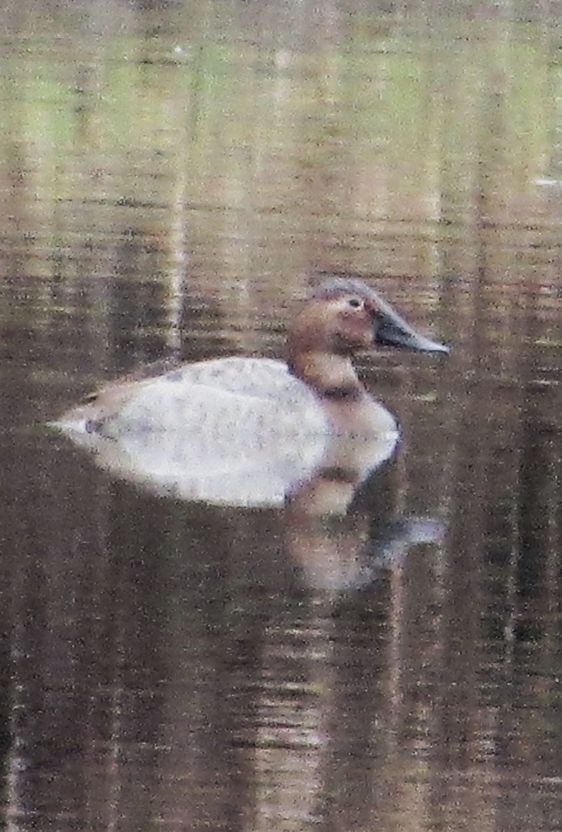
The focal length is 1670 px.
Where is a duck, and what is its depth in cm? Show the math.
Pixel: (267, 380)
Endpoints: (55, 423), (448, 347)
Size in pixels = sqrt((448 - 55)**2 + (423 - 347)**2) = 400 px
Real size ~ 39.0 cm
Distance from the camera = focal length * real size / size in pixels = 1670 * 39.0 / 400 = 162.8 cm
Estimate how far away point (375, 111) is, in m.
1.617
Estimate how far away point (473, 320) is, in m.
1.621
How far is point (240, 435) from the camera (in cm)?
165.3
